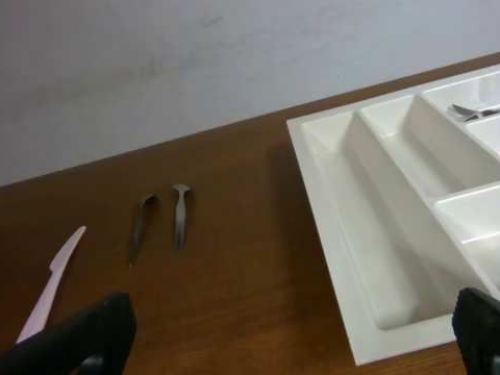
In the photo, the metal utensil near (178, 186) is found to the left of the gripper.
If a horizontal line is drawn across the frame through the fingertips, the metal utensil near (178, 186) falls above it.
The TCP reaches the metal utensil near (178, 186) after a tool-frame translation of 16.8 cm to the left, 13.6 cm down and 35.8 cm forward.
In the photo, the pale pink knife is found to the left of the gripper.
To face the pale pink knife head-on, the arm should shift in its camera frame down.
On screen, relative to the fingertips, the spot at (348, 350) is lower.
